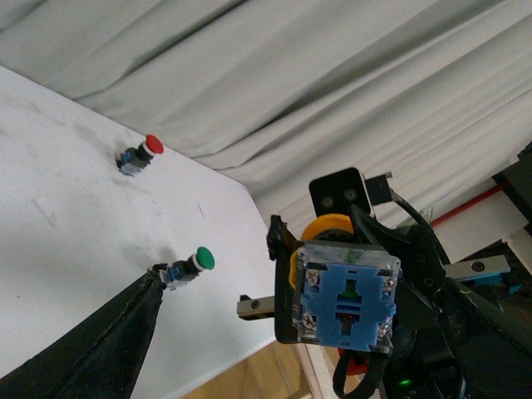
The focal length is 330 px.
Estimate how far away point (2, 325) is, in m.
0.285
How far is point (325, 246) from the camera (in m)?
0.125
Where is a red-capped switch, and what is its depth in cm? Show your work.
Position in the image: (140, 155)
Edges: (120, 171), (158, 139)
Size in the image = √((158 − 120)² + (171 − 139)²) = 50 px
Actual size ≈ 8.3 cm
Distance from the camera = focal length × actual size / size in the image = 330 × 8.3 / 50 = 54.8 cm
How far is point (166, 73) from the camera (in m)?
0.549
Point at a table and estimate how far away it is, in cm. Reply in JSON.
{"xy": [58, 233], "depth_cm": 38.7}
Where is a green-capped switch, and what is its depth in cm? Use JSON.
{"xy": [187, 268], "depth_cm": 49.3}
